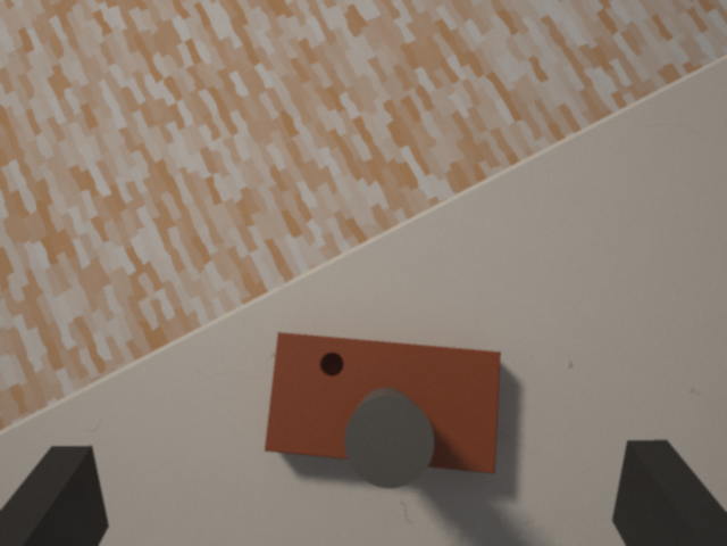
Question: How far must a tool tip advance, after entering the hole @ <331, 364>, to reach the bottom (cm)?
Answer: 0.9 cm

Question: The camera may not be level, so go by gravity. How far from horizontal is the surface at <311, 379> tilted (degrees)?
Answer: 0°

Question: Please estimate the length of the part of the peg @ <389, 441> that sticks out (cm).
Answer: 6.9 cm

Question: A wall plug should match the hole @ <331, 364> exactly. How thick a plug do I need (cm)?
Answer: 0.9 cm

